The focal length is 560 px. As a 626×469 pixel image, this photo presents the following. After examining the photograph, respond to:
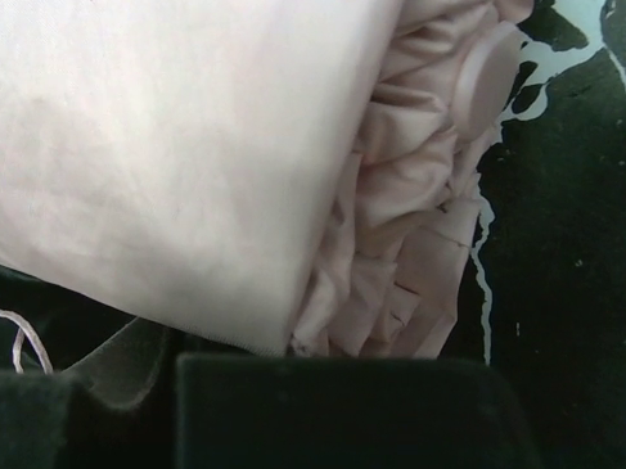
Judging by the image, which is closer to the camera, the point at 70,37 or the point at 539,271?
the point at 70,37

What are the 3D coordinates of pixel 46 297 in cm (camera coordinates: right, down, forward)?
(-10.1, 2.4, 19.9)

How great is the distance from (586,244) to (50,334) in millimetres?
175

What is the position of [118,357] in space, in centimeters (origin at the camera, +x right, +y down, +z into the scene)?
(-3.0, 1.9, 8.2)

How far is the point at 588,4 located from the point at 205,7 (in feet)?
0.243

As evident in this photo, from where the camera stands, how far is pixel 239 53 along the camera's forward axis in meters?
0.062

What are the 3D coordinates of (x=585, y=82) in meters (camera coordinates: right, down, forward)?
(0.048, -0.027, 0.106)

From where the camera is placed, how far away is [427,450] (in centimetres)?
3.2

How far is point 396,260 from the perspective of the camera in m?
0.100

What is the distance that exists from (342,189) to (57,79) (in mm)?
40

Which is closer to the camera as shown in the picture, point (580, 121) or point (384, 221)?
point (384, 221)

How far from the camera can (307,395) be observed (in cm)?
3.3

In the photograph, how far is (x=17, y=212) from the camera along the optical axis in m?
0.082

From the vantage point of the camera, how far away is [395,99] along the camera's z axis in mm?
76

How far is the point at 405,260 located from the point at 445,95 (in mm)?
32

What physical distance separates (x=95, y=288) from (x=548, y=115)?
0.283ft

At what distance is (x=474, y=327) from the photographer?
0.399 feet

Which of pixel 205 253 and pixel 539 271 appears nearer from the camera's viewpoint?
pixel 205 253

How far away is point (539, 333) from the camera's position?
0.380ft

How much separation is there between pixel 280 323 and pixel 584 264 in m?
0.068

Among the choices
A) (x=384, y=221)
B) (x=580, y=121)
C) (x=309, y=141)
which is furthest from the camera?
(x=580, y=121)

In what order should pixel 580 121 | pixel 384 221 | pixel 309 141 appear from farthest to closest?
pixel 580 121, pixel 384 221, pixel 309 141

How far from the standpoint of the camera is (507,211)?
0.115 metres
